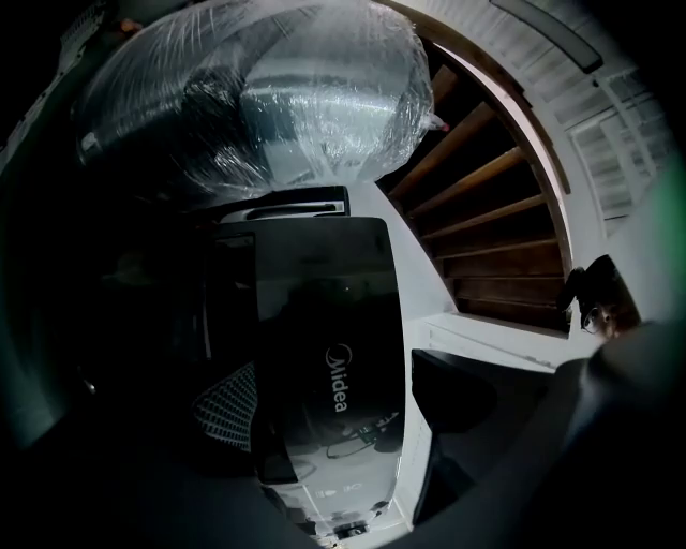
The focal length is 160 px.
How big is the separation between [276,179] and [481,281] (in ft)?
6.13

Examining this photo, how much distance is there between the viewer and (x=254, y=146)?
0.28 metres

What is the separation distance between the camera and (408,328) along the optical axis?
109.18 inches

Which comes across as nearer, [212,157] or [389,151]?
[212,157]

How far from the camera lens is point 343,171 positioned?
44.0 cm

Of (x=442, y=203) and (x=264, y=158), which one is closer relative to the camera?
(x=264, y=158)

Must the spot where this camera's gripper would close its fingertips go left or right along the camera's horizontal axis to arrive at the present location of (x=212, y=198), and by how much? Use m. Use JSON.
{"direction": "left", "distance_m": 0.487}

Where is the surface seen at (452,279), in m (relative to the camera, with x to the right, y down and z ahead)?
(1.299, 0.061, 1.666)

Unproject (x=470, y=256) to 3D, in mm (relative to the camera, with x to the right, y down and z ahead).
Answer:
(1236, -166, 1310)

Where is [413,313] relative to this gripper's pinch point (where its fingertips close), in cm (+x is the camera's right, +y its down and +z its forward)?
(81.2, 39.6, 161.3)

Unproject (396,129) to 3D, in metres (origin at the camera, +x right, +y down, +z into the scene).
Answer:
(0.126, -0.332, 0.287)

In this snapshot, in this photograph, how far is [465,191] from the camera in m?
0.96

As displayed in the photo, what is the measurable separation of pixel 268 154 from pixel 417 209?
1.44 metres

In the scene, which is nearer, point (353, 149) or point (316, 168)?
point (353, 149)

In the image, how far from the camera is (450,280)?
1671mm

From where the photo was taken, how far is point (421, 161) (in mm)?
989

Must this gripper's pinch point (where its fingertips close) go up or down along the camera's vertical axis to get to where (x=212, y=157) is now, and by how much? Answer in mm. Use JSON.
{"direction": "up", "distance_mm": 325}

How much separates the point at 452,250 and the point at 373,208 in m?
0.88

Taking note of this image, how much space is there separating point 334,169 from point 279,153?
164 mm

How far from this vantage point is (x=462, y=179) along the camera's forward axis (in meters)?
0.84

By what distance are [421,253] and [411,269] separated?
0.22 metres

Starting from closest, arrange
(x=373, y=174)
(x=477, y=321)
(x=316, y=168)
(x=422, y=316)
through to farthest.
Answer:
(x=316, y=168)
(x=373, y=174)
(x=477, y=321)
(x=422, y=316)

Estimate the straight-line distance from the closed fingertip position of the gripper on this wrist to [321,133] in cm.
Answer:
39.6

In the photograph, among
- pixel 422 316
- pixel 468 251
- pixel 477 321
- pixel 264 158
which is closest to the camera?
pixel 264 158

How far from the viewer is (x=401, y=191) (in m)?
1.46

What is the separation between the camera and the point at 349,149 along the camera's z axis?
0.34 m

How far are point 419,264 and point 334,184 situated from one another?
1.43 m
